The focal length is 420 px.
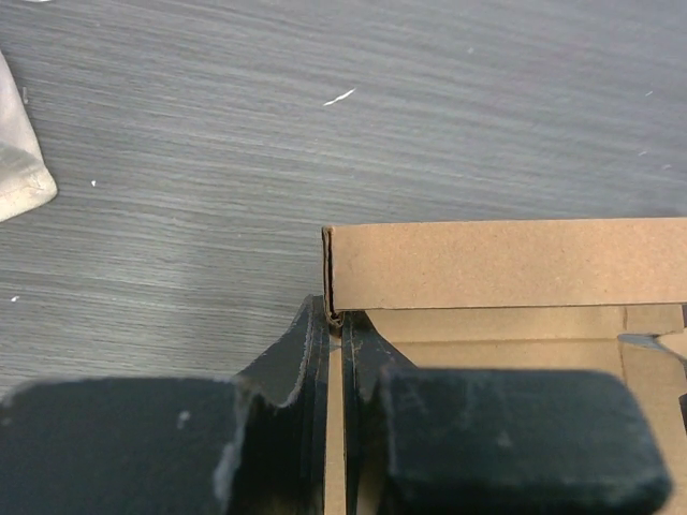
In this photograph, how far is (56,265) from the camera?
0.221 m

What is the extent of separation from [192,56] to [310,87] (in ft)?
0.252

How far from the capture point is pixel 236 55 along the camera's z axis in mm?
272

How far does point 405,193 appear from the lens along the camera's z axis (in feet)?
0.888

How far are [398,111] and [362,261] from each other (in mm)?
203

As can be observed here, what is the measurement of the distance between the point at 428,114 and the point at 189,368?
22.1 cm

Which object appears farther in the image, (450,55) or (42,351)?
(450,55)

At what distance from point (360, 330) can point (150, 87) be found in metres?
0.225

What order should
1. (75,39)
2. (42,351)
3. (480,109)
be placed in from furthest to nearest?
(480,109) > (75,39) > (42,351)

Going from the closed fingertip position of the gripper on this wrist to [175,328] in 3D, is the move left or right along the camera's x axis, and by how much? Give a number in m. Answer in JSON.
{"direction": "left", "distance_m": 0.087}

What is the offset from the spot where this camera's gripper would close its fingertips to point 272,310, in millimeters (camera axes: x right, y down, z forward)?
(-37, 10, 87)

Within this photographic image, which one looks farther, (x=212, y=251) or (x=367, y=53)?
(x=367, y=53)

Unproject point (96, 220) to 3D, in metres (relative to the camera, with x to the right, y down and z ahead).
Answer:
(-0.137, -0.022, 0.230)

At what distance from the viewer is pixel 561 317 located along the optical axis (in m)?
0.184

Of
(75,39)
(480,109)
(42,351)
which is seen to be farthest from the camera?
(480,109)

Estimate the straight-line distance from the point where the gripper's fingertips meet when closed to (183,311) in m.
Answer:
0.115

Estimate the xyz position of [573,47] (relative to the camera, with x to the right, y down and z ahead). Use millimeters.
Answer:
(182, -169, 332)

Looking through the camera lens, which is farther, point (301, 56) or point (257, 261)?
point (301, 56)

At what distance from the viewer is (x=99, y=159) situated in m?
0.239

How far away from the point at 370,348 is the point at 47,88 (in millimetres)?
259

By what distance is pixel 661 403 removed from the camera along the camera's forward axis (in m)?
0.171

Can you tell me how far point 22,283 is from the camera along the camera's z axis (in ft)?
0.707

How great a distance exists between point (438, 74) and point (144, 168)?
0.680ft

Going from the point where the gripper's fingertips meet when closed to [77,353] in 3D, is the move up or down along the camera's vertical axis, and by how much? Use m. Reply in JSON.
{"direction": "down", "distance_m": 0.030}

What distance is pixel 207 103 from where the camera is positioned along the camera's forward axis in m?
0.260

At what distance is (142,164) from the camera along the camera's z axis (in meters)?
0.243

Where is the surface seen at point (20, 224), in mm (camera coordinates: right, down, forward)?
(-173, -19, 222)
